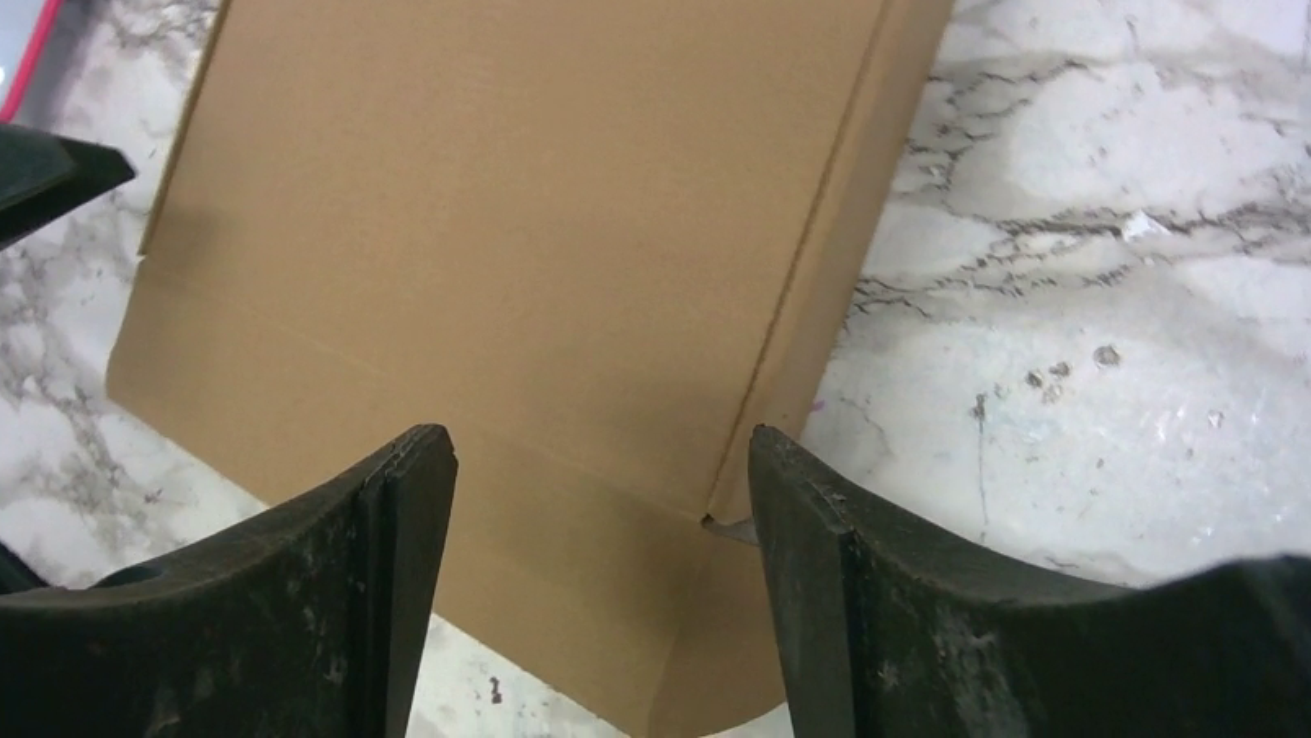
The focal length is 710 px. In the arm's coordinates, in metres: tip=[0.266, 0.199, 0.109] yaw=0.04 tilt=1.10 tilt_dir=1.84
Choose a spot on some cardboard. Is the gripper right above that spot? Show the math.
Cardboard: at (529, 173)
Spot straight below the gripper: (662, 446)
Gap right in the image ≈ -0.039 m
Gap up in the image ≈ 0.080 m
Image right, in the arm's axes = (cos(yaw), sin(yaw)) = (cos(0.04), sin(0.04)) = (0.999, 0.040)
Image up, in the arm's axes = (-sin(yaw), cos(yaw)) = (-0.040, 0.999)
Move = gap right × image right + gap up × image up = -0.039 × (0.999, 0.040) + 0.080 × (-0.040, 0.999) = (-0.042, 0.078) m
New position = tip + move = (0.266, 0.199) + (-0.042, 0.078) = (0.224, 0.277) m
Distance to move = √((-0.042)² + 0.078²) = 0.089 m
Lined up (within 0.02 m)? 0.089 ≥ 0.02, so no
